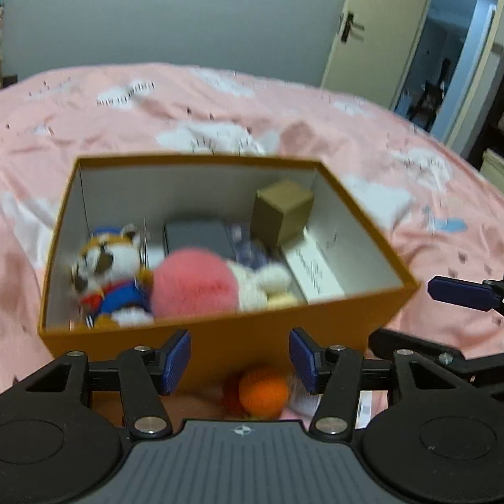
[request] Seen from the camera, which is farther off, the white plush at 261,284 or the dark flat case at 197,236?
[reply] the dark flat case
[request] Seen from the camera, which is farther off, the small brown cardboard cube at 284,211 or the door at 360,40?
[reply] the door
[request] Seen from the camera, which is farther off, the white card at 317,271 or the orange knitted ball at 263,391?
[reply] the white card
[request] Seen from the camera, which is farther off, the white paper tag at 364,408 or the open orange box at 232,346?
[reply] the white paper tag
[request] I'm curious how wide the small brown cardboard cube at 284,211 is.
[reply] 0.070 m
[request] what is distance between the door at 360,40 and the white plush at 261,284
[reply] 2.442 m
